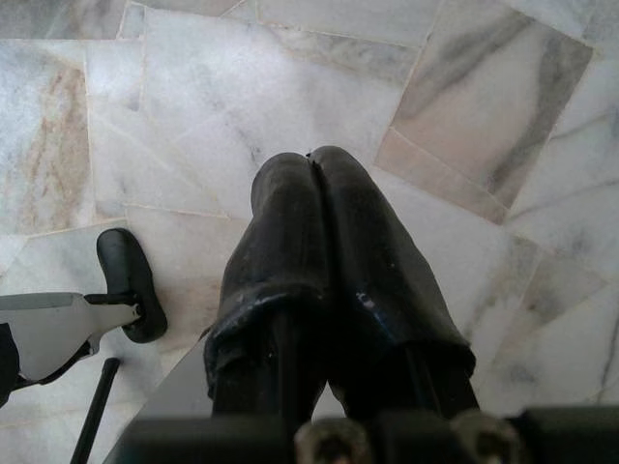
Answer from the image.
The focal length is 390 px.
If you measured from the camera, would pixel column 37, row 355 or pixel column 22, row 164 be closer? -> Pixel column 37, row 355.
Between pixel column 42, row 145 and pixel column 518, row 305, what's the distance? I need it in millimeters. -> Approx. 835 mm.
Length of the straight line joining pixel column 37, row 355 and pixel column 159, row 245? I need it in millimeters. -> Approx. 267 mm.
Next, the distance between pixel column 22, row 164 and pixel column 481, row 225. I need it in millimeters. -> Approx. 755 mm.
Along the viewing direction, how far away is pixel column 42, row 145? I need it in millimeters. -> Approx. 631 mm.
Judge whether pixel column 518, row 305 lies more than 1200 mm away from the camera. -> No.
